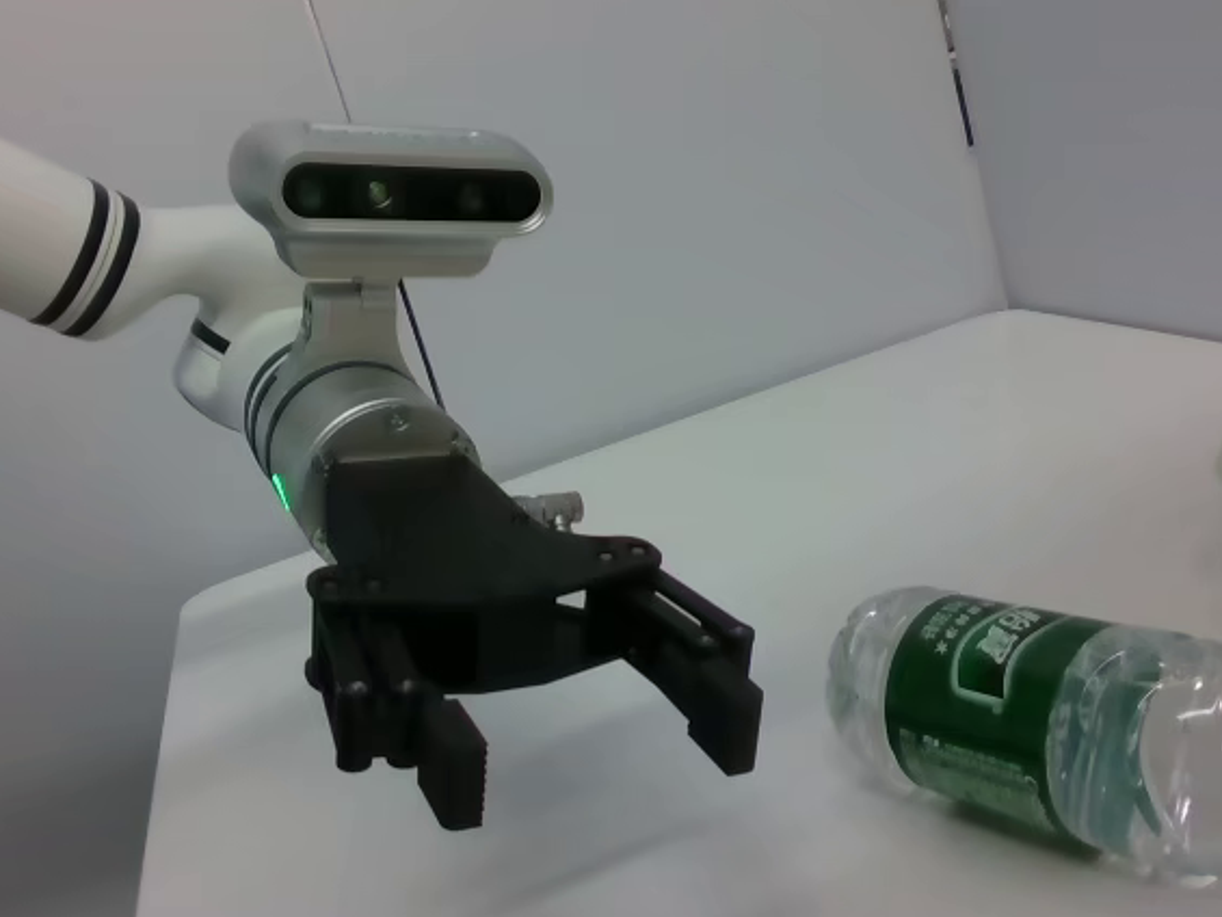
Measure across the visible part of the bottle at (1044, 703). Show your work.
Actual size ≈ 5.6 cm
Endpoints: (1023, 822), (1060, 616)
Apparent size = √((1060 − 1023)² + (822 − 616)²) = 209 px
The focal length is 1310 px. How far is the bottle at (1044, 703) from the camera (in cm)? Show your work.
Distance = focal length × actual size ÷ apparent size = 1310 × 5.6 ÷ 209 = 35.1 cm
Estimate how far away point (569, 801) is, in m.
0.460
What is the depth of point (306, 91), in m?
0.792
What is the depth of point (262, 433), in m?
0.417
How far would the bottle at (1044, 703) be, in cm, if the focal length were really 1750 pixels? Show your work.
Distance = focal length × actual size ÷ apparent size = 1750 × 5.6 ÷ 209 = 46.9 cm
